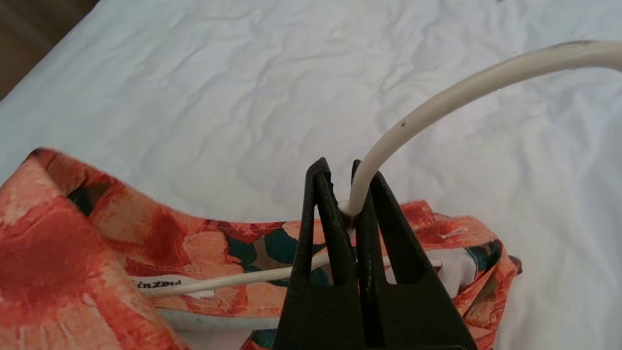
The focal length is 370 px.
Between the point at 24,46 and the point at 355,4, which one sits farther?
the point at 24,46

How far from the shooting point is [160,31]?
621mm

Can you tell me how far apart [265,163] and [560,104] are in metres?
0.362

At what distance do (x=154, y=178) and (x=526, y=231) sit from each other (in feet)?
1.488

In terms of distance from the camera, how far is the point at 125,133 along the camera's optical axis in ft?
1.730

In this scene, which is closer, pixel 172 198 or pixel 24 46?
pixel 172 198

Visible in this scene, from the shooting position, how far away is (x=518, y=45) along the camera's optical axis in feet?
1.539

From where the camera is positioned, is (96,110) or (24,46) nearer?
(96,110)

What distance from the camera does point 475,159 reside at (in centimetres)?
42.3

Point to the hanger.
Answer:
(499, 77)

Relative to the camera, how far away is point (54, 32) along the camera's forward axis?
1269 mm

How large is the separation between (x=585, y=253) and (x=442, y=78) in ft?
0.852

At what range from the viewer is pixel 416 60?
0.498 metres

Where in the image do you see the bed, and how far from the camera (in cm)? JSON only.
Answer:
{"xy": [237, 94], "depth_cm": 53.7}

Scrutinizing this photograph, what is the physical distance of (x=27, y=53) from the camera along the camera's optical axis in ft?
4.057

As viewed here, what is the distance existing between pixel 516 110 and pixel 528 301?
223 mm

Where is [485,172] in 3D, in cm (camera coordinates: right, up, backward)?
(20.1, 0.3, -41.4)

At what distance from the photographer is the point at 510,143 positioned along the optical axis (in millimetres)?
419

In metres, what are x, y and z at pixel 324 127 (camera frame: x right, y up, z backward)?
(0.018, 0.063, -0.490)
